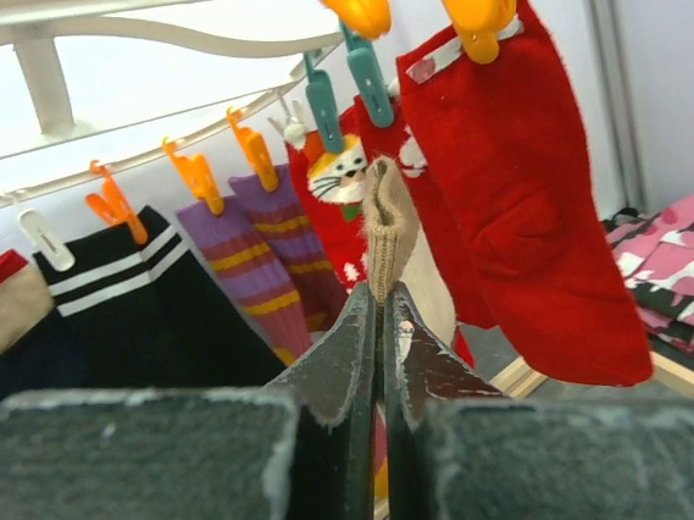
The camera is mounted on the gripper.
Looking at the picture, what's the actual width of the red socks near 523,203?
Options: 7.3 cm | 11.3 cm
7.3 cm
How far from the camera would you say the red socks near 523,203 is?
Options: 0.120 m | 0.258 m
0.258 m
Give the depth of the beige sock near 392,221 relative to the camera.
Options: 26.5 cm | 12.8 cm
12.8 cm
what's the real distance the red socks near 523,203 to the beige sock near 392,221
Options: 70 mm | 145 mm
145 mm
